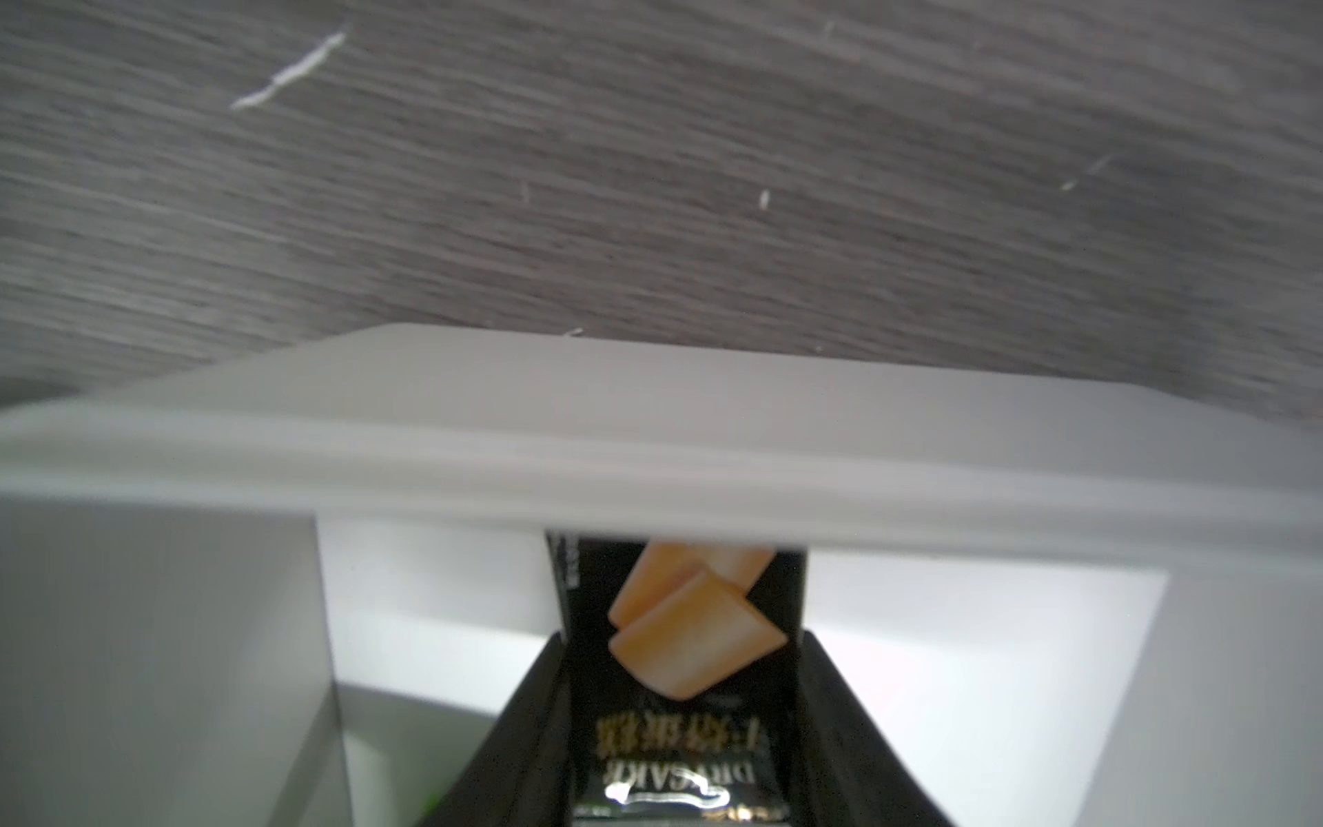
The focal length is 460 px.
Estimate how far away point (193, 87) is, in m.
0.076
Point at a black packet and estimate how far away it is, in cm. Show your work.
Position in the image: (682, 716)
Edge pixels: (569, 680), (794, 690)
Size in pixels = √((794 − 569)² + (690 − 680)²) = 225 px
Actual size ≈ 3.5 cm
Distance = focal length × actual size / size in pixels = 460 × 3.5 / 225 = 7.2 cm
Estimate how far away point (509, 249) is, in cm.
8.3
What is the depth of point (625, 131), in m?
0.079
